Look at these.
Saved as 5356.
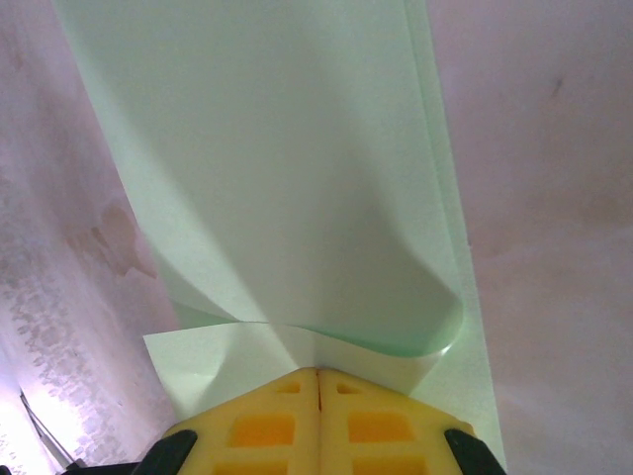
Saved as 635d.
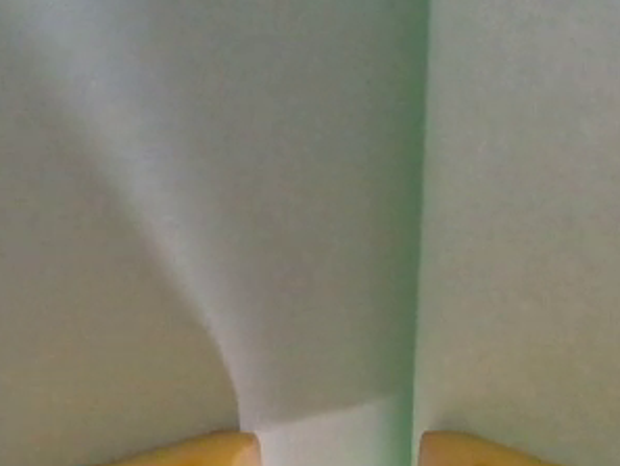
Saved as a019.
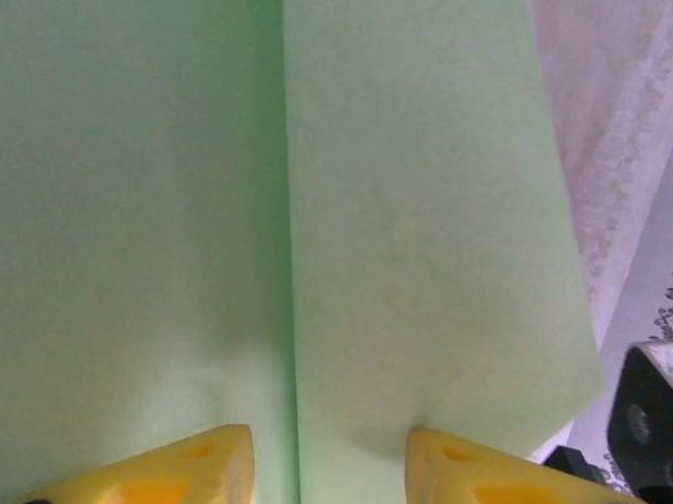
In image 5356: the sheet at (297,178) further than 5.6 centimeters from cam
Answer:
Yes.
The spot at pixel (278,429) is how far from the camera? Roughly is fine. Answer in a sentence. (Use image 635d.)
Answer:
Its depth is about 9 centimeters.
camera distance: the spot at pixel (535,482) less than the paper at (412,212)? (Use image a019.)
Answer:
Yes.
